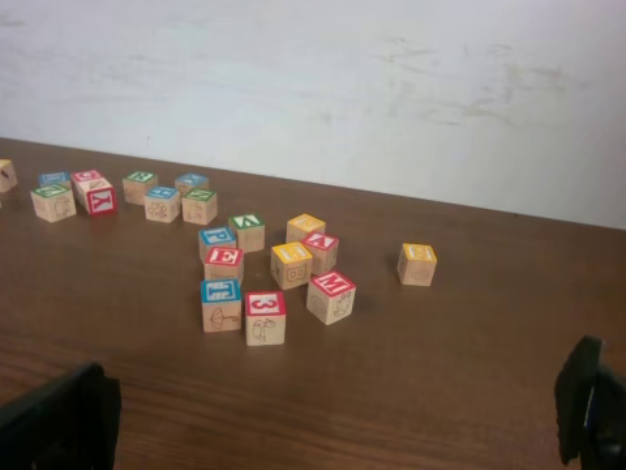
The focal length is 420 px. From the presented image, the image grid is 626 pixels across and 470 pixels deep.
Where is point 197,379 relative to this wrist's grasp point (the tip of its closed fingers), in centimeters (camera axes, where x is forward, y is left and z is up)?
(20.7, 8.3, -6.8)

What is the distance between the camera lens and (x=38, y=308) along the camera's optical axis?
349 millimetres

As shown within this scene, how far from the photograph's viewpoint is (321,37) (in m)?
0.54

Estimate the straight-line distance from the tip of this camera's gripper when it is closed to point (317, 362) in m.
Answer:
0.24

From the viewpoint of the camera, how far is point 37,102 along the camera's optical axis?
643mm

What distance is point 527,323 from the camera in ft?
1.29

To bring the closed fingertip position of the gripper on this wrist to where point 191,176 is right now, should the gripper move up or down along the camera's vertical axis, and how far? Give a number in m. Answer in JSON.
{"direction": "up", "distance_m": 0.107}

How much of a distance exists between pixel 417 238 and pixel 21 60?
0.62 metres

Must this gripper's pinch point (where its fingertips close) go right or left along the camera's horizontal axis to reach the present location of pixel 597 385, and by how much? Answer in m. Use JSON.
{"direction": "right", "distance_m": 0.054}

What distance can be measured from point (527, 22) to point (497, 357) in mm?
393

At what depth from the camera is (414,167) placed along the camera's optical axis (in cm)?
60.0

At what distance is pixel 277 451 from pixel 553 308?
311 millimetres

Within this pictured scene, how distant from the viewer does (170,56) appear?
57.9 cm

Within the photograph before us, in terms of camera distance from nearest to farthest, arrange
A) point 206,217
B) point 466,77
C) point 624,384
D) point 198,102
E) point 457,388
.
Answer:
point 624,384 → point 457,388 → point 206,217 → point 466,77 → point 198,102

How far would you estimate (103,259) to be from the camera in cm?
41.9

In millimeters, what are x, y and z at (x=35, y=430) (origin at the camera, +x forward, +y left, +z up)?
(67, 44, -31)

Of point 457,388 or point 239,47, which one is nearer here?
point 457,388

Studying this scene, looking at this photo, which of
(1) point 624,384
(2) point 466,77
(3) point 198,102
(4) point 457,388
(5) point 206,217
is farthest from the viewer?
(3) point 198,102

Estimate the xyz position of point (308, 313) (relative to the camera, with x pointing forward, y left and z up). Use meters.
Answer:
(0.376, 0.004, -0.070)

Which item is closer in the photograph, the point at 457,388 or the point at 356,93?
the point at 457,388

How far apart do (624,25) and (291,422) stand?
1.835ft

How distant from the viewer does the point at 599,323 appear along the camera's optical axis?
40.3cm

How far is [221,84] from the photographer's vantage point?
1.928ft

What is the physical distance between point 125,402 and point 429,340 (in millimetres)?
238

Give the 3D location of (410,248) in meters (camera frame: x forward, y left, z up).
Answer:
(0.428, -0.099, -0.014)

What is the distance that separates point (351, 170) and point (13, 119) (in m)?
0.54

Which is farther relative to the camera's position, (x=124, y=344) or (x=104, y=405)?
(x=124, y=344)
